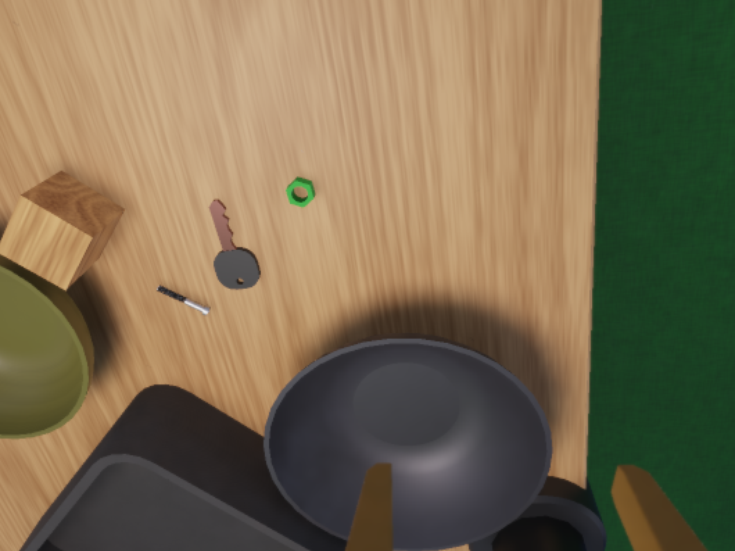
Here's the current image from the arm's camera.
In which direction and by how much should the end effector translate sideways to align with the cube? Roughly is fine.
left 171 millimeters
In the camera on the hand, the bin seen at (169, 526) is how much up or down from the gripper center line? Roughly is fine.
down 298 millimeters
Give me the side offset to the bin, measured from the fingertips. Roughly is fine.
left 169 millimeters
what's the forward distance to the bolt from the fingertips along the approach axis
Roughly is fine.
about 223 millimeters
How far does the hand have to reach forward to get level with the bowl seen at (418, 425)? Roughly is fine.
about 217 millimeters
